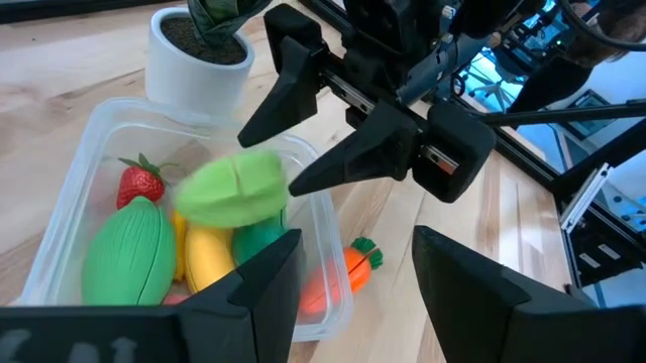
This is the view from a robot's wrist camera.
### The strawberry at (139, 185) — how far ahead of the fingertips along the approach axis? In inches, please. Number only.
5

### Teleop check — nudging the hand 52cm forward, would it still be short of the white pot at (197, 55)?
no

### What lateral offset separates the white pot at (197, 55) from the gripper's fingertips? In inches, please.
5 to the left

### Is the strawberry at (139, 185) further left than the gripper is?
yes

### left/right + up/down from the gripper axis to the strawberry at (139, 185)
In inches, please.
6 to the left, 1 down

